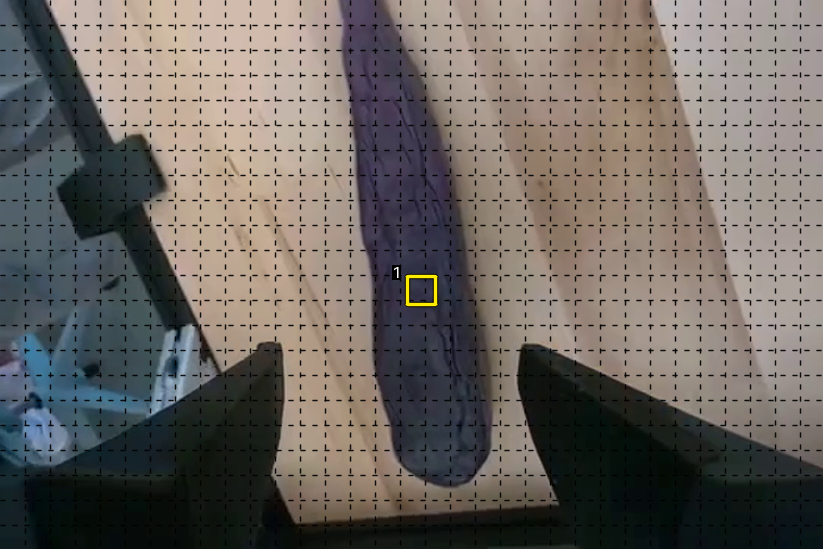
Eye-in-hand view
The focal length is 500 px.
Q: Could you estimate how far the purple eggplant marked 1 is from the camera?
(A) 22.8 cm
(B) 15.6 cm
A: (B) 15.6 cm
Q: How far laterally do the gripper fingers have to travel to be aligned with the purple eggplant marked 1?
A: 0.8 cm right
